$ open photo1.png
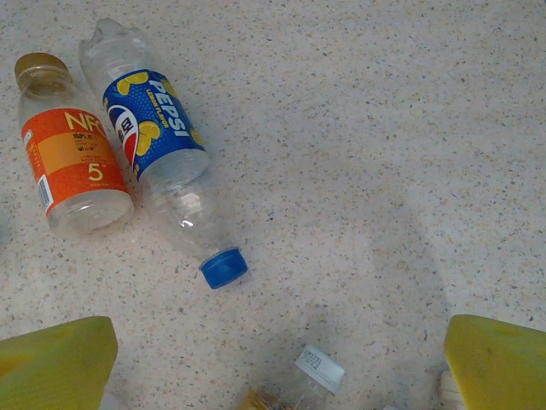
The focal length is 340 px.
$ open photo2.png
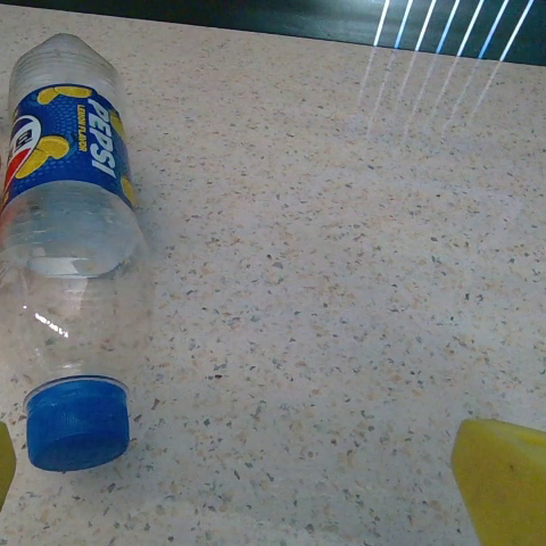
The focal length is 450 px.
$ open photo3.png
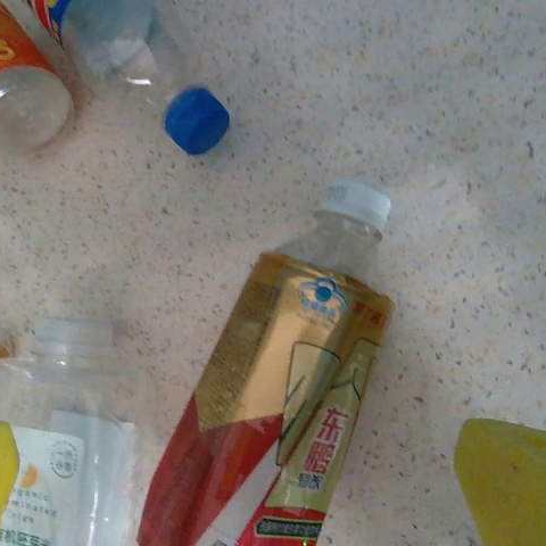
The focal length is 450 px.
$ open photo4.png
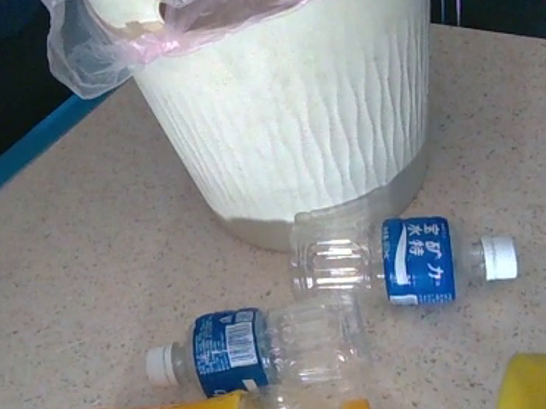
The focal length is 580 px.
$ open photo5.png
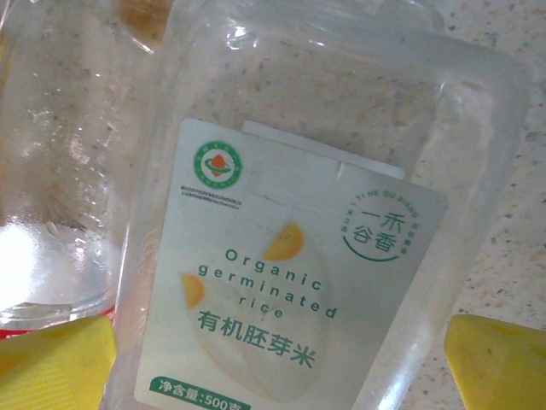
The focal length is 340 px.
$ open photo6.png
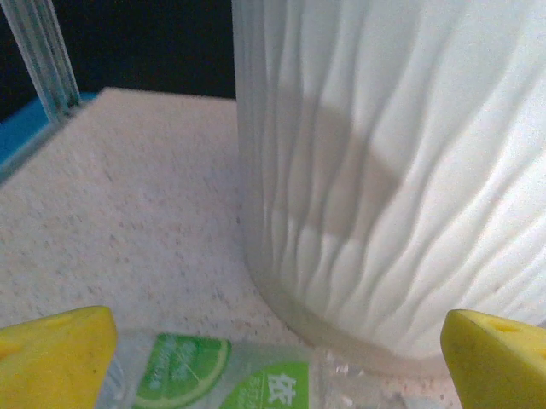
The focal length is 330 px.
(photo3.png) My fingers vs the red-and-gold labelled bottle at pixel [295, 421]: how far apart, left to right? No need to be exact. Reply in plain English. Roughly 2 centimeters to the right for the red-and-gold labelled bottle at pixel [295, 421].
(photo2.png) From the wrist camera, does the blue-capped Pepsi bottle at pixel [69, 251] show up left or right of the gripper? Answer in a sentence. I'm going with left.
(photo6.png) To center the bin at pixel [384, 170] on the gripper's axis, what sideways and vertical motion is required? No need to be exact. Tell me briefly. Roughly 3 centimeters to the right and 3 centimeters up.
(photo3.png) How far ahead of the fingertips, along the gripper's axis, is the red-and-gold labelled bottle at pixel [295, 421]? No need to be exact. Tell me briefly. 6 centimeters from the fingertips.
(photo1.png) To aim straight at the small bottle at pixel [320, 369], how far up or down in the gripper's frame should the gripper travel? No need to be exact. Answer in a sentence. Shift 11 centimeters down to line up.
